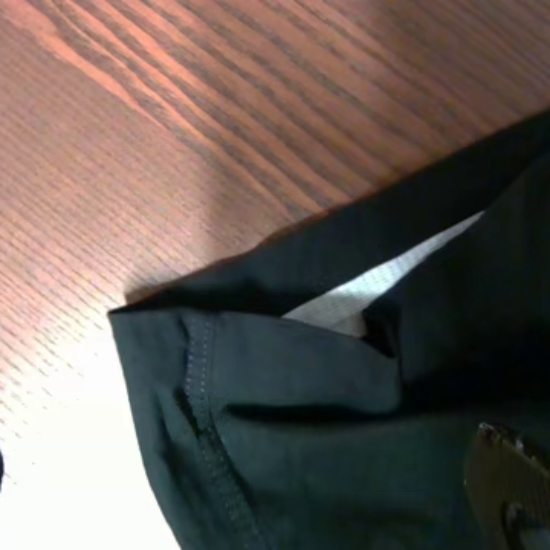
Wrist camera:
[request] Should the hand be moved left or right to match up with the dark fabric at (544,333)?
[reply] It's right for the dark fabric at (544,333).
[request] How far is it, along the gripper's heading, from the fingertips to the dark fabric at (544,333)? No need to be exact.
[reply] 10 centimeters in the pointing direction.
